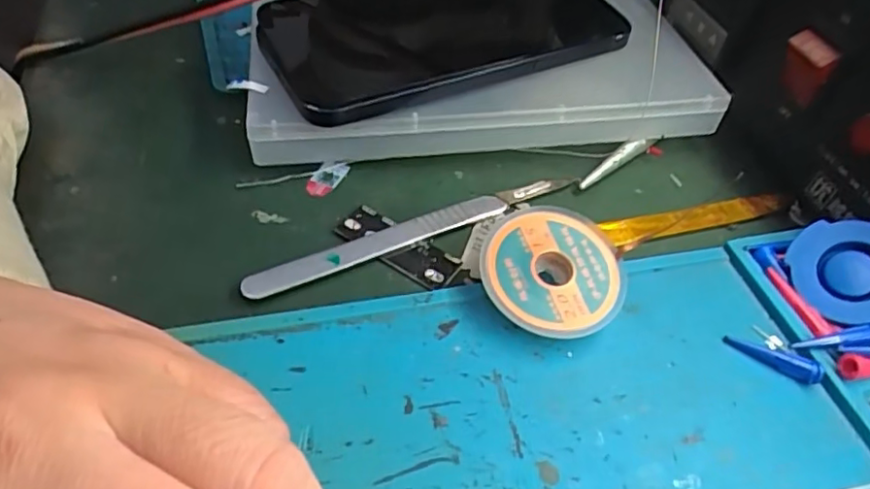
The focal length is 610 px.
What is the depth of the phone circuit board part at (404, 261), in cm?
21.0
